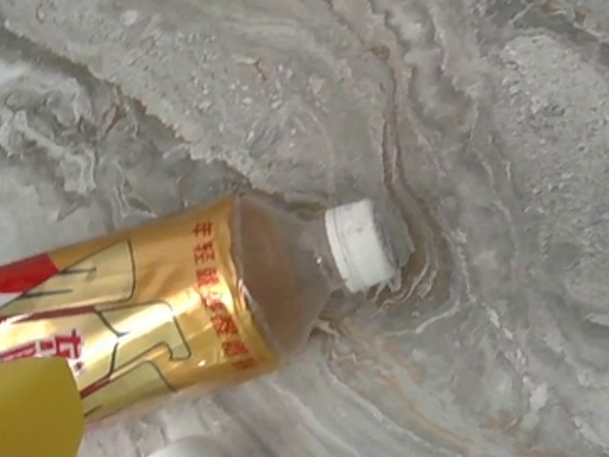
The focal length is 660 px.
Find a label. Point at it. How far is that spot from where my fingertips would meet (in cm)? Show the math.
Where the fingertips would meet: pixel (403, 382), depth ~ 9.3 cm
Label: pixel (144, 308), depth ~ 21.1 cm
Ahead = object depth - fingertip depth = 21.1 - 9.3 = 11.8 cm
Right of the fingertips ~ -8.2 cm
Down from the fingertips ~ 2.1 cm
Distance = sqrt(ahead**2 + right**2 + down**2) = sqrt(11.8**2 + (-8.2)**2 + 2.1**2) = 14.5 cm
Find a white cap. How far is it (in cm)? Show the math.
Location: (357, 242)
Opposite edges: (345, 205), (371, 284)
Apparent span = sqrt((371 - 345)**2 + (284 - 205)**2) = 83 px
Actual span ~ 2.8 cm
Depth = focal length * actual span / apparent span = 660 * 2.8 / 83 = 22.3 cm
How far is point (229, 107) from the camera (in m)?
0.32
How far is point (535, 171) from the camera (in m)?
0.27
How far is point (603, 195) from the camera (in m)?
0.26
